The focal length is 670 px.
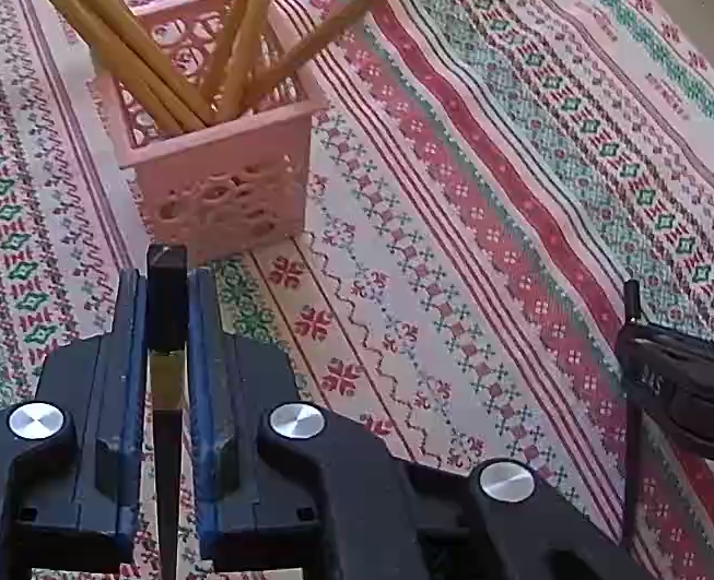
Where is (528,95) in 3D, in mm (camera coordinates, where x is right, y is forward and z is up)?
(103, 371, 105)

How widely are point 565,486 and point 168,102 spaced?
0.238 meters

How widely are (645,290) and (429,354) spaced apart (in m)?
0.121

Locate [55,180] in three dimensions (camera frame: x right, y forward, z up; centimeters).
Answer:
(-15.4, 31.8, 5.4)

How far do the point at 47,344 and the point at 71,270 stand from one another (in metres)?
0.039

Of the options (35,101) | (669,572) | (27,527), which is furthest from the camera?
(35,101)

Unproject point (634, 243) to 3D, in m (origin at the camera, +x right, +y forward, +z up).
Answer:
(0.149, 0.338, 0.017)

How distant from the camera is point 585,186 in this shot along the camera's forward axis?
1.139 feet

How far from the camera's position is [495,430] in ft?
0.959

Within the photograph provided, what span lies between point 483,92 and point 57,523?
0.347m

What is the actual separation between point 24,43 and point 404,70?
0.753ft

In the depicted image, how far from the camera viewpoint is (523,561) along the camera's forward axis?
6.4 centimetres

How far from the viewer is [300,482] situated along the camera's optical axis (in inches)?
3.06

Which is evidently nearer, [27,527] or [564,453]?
[27,527]

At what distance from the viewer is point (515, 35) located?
390 millimetres

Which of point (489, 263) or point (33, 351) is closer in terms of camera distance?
point (33, 351)

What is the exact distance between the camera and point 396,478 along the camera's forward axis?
0.075 m

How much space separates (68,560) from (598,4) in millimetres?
449

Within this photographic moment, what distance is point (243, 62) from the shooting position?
0.826ft

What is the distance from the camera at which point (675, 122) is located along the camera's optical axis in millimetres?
374

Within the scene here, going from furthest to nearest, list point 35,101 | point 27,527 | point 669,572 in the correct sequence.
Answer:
point 35,101, point 669,572, point 27,527

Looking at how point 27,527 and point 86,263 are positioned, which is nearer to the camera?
point 27,527

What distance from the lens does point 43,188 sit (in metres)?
0.315
